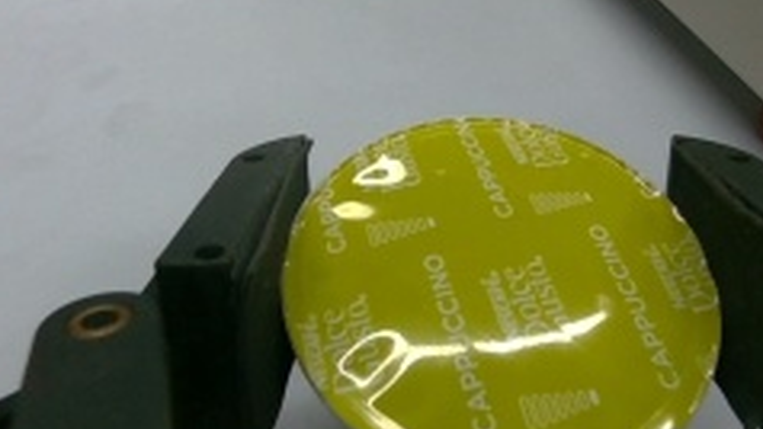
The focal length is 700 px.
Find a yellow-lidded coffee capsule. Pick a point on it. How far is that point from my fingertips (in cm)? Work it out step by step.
Where the fingertips would meet: pixel (492, 184), depth ≈ 11.4 cm
Yellow-lidded coffee capsule: pixel (501, 305), depth ≈ 7.1 cm
Ahead = object depth - fingertip depth = 7.1 - 11.4 = -4.3 cm
Right of the fingertips ≈ -0.3 cm
Down from the fingertips ≈ 1.0 cm
Total distance = √(ahead² + right² + down²) = √((-4.3)² + (-0.3)² + 1.0²) = 4.4 cm
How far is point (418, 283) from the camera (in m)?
0.072
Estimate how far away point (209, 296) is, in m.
0.067
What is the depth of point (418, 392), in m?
0.066
